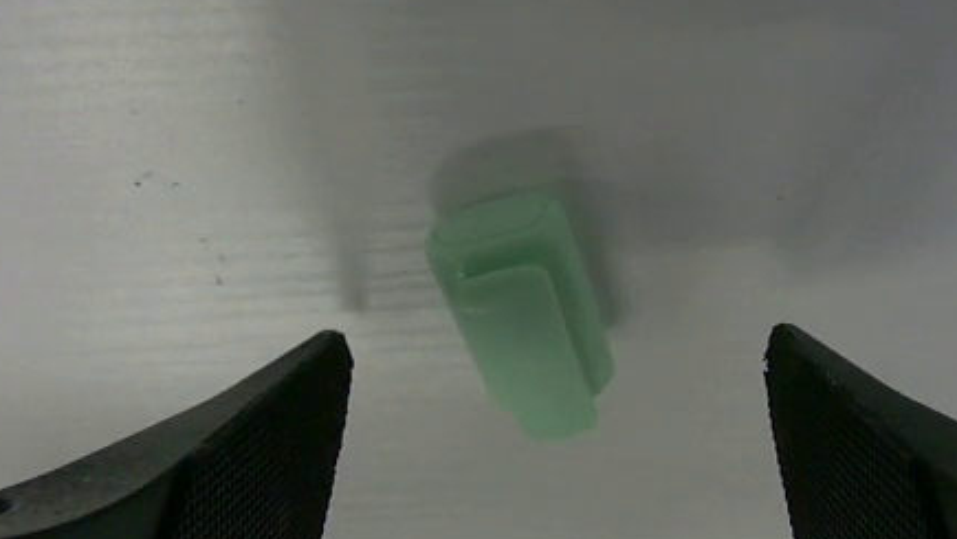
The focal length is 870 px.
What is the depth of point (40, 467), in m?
0.18
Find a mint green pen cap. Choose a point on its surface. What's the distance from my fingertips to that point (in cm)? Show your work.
Where the fingertips would meet: pixel (550, 347), depth: about 14.9 cm
Mint green pen cap: pixel (507, 258), depth: about 13.8 cm
Forward = object depth - fingertip depth = 13.8 - 14.9 = -1.1 cm
Right of the fingertips: about -0.7 cm
Down from the fingertips: about -1.6 cm
Straight-line distance = sqrt(forward^2 + right^2 + down^2) = sqrt((-1.1)^2 + (-0.7)^2 + (-1.6)^2) = 2.1 cm
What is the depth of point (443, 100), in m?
0.13
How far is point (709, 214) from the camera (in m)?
0.15
